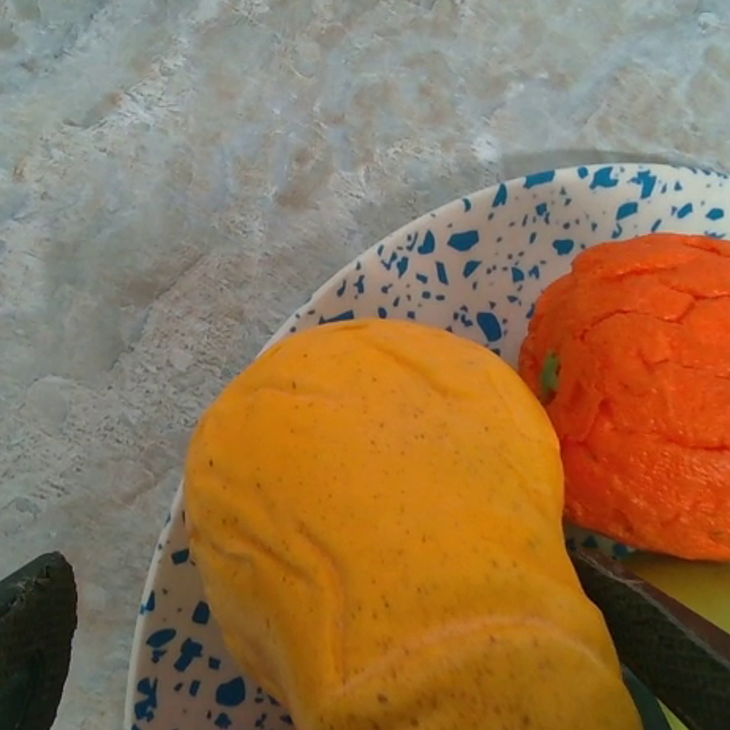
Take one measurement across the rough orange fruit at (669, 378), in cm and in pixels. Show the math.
Actual size: about 5.6 cm
Edges: (669, 234), (669, 553)
Size in pixels = 553 - 234 = 319 px
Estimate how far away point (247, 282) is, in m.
0.148
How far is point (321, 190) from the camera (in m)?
0.154
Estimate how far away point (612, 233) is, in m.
0.155
